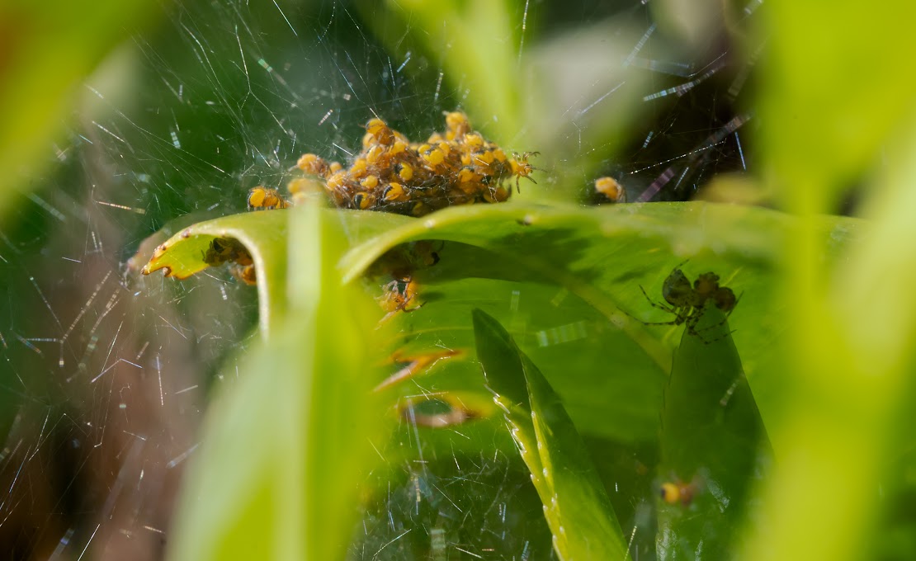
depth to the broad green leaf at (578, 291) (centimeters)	4.9
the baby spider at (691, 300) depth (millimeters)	46
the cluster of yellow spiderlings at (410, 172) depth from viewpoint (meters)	0.056
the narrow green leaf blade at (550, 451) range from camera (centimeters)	4.3
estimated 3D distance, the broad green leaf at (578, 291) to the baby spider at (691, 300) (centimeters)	0.6
